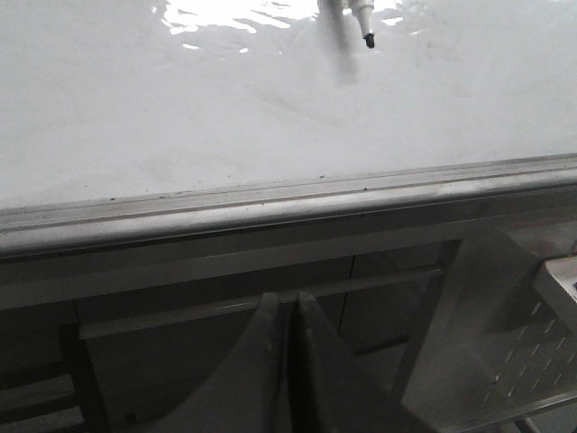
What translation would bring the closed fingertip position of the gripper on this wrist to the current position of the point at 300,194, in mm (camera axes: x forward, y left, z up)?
(117, -7, 35)

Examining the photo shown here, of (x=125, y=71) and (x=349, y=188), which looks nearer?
(x=125, y=71)

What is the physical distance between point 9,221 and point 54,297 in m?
0.045

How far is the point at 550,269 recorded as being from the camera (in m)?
0.422

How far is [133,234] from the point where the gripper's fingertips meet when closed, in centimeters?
11.4

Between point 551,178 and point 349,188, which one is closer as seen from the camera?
point 349,188

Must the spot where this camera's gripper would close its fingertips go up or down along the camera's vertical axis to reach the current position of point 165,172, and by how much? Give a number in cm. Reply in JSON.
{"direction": "up", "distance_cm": 4.6}

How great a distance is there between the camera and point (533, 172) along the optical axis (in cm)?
27.3

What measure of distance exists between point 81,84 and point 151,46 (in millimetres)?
38

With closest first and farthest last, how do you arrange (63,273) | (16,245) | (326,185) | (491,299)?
(16,245), (63,273), (326,185), (491,299)

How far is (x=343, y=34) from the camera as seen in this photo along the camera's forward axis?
0.251 m

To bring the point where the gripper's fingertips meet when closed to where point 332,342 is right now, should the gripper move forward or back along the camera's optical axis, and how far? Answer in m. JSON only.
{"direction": "back", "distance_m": 0.029}

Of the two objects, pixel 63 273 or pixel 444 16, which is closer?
pixel 63 273

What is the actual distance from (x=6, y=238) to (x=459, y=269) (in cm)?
31.0

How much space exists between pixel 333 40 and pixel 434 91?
6.8 centimetres

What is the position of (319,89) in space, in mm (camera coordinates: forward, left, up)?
(244, -17, 60)

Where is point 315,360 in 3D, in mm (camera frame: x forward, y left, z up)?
(81, -5, -29)

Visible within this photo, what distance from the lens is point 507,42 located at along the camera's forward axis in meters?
0.281

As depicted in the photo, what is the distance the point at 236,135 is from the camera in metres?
0.228

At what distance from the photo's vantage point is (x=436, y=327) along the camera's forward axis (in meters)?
0.408

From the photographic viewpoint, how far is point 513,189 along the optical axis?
0.269 m

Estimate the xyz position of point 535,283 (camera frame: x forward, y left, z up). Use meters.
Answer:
(0.423, -0.233, -0.080)

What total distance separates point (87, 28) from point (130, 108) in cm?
4.3

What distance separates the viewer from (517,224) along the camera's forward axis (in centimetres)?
34.3

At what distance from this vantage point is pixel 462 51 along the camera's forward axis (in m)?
0.272

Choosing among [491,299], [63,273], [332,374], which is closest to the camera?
[332,374]

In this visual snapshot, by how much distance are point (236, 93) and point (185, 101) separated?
0.027 meters
